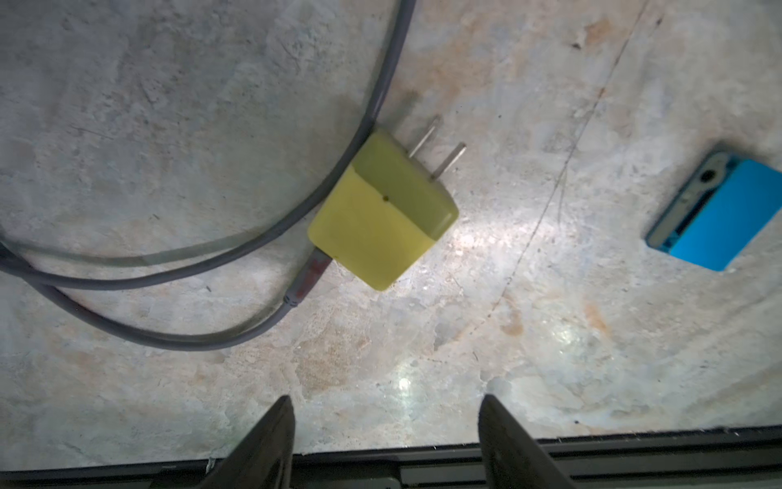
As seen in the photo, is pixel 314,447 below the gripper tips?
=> Yes.
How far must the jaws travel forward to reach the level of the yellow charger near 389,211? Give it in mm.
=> Still 29mm.
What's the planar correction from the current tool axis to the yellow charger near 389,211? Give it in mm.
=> You'd move 1mm to the right and 56mm up.
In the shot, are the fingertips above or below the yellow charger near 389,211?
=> The fingertips appear below the yellow charger near 389,211 in the shot.
